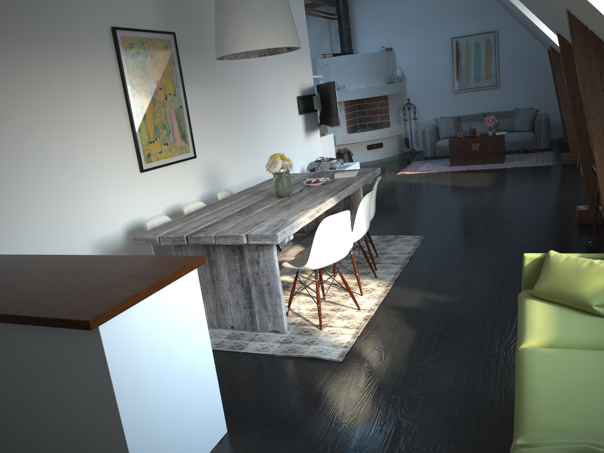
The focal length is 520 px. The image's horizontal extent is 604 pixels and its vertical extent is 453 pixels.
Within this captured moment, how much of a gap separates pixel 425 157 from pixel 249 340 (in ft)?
27.3

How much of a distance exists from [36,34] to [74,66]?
34 cm

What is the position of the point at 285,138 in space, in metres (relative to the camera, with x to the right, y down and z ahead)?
(-0.22, -1.18, 7.05)

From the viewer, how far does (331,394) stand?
2830mm

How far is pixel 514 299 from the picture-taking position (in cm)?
369

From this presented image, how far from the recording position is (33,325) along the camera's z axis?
2030 mm

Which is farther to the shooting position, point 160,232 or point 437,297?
point 437,297

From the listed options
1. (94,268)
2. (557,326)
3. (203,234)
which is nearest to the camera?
(557,326)

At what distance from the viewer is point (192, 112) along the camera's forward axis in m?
5.17

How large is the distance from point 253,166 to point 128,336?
4.39 m

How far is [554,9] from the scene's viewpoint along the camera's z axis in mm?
3566

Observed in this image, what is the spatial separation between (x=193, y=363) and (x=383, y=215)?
4538 mm

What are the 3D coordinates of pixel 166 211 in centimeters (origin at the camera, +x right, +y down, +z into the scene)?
(-124, -14, 478)

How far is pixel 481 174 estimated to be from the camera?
8.37m

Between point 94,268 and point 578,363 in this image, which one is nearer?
point 578,363

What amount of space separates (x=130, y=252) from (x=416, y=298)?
7.70 ft

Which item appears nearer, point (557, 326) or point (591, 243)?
point (557, 326)

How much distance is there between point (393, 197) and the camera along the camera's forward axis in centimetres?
759

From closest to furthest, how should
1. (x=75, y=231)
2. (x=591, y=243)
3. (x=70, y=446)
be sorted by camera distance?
(x=70, y=446) → (x=75, y=231) → (x=591, y=243)

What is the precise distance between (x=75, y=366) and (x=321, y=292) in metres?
2.51

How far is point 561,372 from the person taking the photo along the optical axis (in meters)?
1.97

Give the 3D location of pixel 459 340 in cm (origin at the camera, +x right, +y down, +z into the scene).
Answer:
(97, 70, 322)

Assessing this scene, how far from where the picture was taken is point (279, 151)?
6.86m
